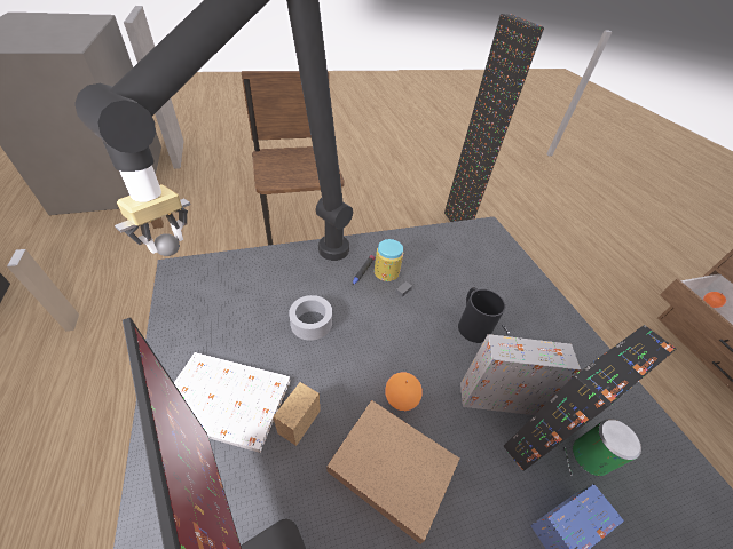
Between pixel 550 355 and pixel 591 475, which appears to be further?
pixel 591 475

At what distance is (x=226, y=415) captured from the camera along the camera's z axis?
2.379 feet

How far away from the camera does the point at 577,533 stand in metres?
0.582

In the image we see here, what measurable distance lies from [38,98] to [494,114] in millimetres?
2250

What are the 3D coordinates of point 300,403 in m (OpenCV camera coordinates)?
(-0.128, 0.250, 0.686)

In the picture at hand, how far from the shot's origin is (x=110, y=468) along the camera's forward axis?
123.3 cm

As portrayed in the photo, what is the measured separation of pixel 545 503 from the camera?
674 millimetres

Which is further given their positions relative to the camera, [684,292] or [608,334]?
[608,334]

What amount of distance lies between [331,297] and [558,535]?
686 millimetres

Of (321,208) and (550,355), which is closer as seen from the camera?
(550,355)

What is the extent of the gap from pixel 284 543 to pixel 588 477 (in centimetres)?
59.7

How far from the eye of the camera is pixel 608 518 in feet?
1.970

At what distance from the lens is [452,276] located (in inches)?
42.79

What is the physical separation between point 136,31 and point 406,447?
8.509ft

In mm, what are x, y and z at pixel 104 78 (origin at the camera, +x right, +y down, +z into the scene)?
(-1383, -1038, 1869)

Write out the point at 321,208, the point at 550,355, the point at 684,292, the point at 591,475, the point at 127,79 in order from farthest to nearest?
the point at 684,292 → the point at 321,208 → the point at 591,475 → the point at 550,355 → the point at 127,79

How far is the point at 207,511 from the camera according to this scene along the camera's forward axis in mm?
390

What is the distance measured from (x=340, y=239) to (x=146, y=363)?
2.431ft

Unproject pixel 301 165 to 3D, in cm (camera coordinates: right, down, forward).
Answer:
(-34.2, -57.9, 187.0)

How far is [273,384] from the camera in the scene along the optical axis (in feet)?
2.556

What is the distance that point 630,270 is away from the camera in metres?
2.182

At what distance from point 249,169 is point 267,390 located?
89.07 inches

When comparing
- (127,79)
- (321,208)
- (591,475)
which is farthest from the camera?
(321,208)
